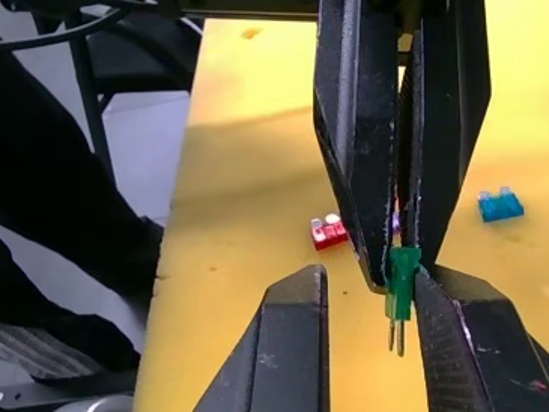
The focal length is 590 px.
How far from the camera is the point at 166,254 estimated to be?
12.05 inches

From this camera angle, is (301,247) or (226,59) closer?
(301,247)

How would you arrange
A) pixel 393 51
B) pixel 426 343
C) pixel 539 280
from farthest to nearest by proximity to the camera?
pixel 539 280 → pixel 393 51 → pixel 426 343

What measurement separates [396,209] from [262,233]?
19.4 centimetres

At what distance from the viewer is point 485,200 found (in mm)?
267

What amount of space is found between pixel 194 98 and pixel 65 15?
0.106 meters

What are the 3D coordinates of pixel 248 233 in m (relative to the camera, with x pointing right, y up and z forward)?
(-0.013, -0.014, 0.299)

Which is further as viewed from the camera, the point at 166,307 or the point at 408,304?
the point at 166,307

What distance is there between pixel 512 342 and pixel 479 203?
21.5cm

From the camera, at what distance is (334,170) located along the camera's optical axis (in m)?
0.107

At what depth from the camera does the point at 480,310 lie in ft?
0.241

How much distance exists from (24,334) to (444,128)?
90.7 cm

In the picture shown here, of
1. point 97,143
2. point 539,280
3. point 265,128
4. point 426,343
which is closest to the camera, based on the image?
point 426,343

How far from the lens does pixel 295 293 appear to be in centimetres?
7.9

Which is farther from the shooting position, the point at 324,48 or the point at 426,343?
the point at 324,48

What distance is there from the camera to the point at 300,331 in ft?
0.233

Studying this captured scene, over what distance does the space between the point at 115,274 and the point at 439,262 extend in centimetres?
89.4

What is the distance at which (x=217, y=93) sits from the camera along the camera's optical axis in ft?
1.289

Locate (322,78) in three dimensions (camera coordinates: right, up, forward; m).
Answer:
(0.009, 0.024, 0.114)

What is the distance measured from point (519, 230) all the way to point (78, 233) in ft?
2.756

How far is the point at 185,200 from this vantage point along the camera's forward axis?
1.083ft

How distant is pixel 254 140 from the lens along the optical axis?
1.147 ft

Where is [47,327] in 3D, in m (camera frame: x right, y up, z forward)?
(-0.347, -0.186, 0.914)
